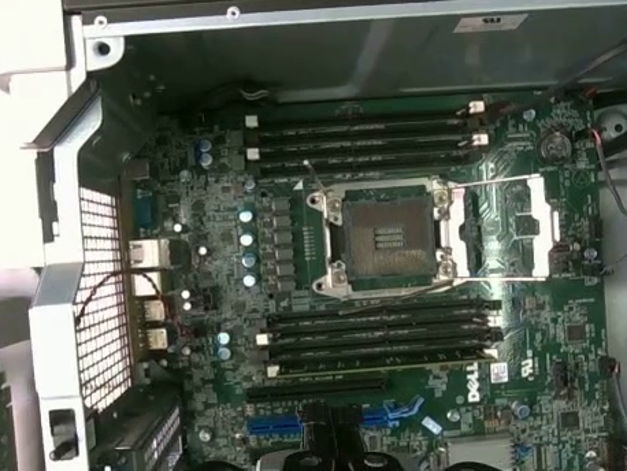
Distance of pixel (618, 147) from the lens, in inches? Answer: approx. 15.0 in
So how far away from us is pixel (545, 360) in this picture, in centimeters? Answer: approx. 36.1 cm
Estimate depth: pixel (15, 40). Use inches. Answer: approx. 7.9 in
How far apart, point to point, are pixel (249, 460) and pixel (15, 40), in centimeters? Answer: approx. 27.7 cm
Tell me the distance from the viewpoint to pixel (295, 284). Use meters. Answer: approx. 0.352 m
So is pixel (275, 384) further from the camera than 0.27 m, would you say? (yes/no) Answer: yes
